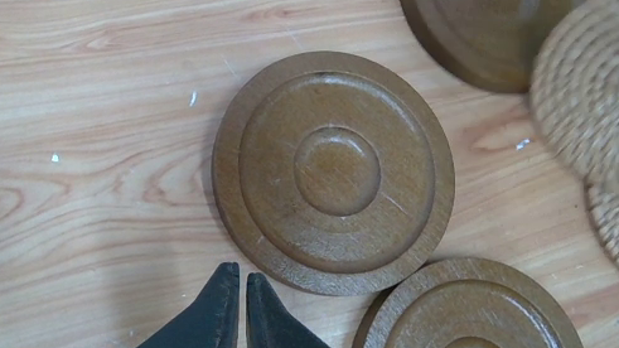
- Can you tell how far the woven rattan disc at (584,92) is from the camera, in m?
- 0.243m
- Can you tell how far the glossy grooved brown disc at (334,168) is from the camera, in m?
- 0.221m
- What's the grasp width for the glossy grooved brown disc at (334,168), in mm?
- 110mm
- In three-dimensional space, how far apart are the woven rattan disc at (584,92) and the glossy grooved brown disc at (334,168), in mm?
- 137mm
